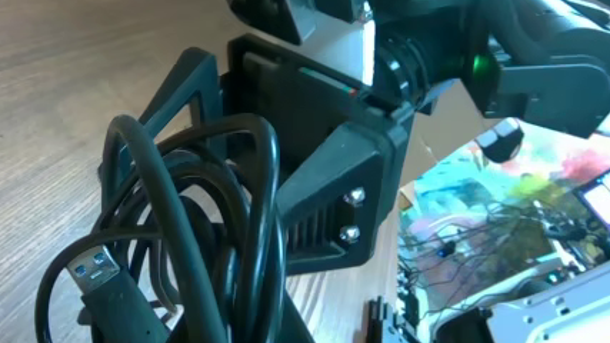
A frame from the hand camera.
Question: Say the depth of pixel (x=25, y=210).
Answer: Approx. 33.6 centimeters.

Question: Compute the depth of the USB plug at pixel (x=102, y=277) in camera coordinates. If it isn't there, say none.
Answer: Approx. 13.3 centimeters.

